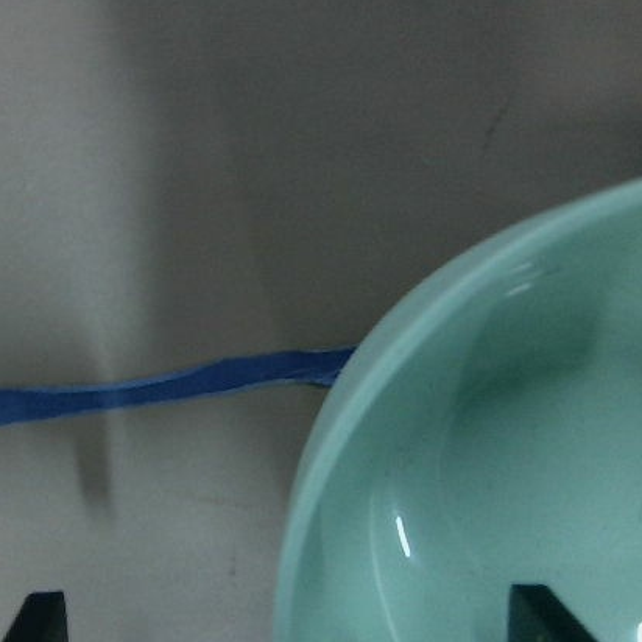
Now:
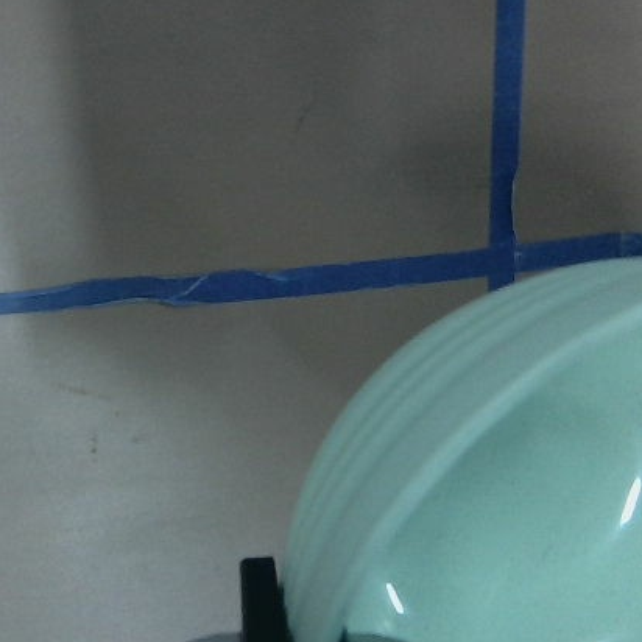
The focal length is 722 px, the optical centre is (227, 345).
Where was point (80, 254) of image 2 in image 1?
[206, 328]
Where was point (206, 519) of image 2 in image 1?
out of view
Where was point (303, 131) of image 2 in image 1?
[494, 147]
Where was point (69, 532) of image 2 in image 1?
out of view
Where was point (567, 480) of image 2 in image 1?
out of view
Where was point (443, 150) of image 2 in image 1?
out of view
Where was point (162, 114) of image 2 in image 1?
[306, 141]
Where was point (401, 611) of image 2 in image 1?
out of view
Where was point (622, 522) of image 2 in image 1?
out of view
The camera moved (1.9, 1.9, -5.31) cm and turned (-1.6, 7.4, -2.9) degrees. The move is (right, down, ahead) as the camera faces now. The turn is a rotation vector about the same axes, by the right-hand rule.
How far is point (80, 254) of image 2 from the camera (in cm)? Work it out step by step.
In image 1: (206, 328)
Lens distortion: small
With the camera's turn undone = (206, 328) rotated by (1.6, -7.4, 2.9) degrees = (113, 304)
Disparity in y = 304 − 254 = 50 px
Pixels from centre = 304 − 345 = -41 px
Depth = (focal length × move down − pixels from centre × move ahead) ÷ disparity = (722 × 1.9 − (-41) × (-5.31)) ÷ 50 = (1371.8 − 217.71) ÷ 50 = 1154.09 ÷ 50 = 23.1 cm
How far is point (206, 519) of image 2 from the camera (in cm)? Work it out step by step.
In image 1: out of view, so can't triangulate
Depth ≈ 26.0 cm
